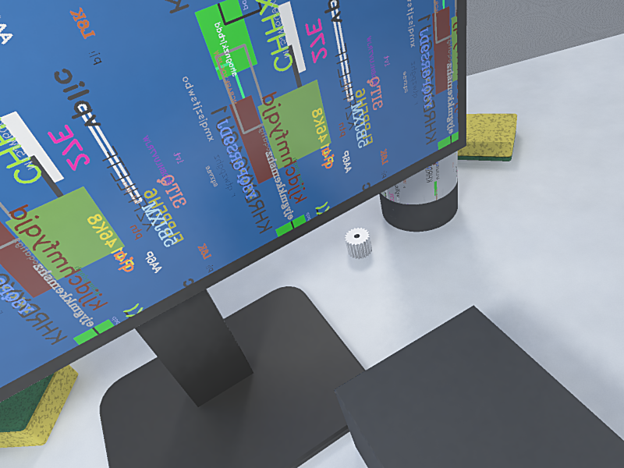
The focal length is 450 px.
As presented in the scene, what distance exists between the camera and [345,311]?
44.5 cm

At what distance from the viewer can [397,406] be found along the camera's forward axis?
0.27 m

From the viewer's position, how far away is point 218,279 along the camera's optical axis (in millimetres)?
318

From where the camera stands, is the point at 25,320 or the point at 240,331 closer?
the point at 25,320

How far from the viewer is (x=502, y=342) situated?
11.26 inches

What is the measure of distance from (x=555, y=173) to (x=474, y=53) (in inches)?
77.98

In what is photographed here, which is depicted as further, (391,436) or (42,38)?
(391,436)

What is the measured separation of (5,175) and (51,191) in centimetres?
2.1

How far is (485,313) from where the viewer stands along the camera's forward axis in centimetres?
40.8

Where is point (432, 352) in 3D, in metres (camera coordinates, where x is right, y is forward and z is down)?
(0.078, 0.291, 0.077)

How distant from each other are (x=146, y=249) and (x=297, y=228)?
106mm

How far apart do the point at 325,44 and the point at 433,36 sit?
0.08m

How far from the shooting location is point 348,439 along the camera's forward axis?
0.35 m

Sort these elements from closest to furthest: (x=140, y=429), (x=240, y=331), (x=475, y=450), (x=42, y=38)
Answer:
(x=42, y=38) < (x=475, y=450) < (x=140, y=429) < (x=240, y=331)

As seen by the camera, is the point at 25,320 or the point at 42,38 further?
the point at 25,320

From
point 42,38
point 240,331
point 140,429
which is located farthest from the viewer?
point 240,331

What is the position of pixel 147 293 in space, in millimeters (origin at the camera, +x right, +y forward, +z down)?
(-107, 294, 39)

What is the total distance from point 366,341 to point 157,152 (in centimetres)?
25.7

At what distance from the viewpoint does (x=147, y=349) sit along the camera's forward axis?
0.47 meters

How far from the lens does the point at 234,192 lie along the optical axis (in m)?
0.29

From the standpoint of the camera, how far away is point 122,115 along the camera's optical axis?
0.23 m

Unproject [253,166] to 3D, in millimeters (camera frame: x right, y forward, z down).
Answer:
(-37, 284, -43)

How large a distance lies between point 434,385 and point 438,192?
0.804ft
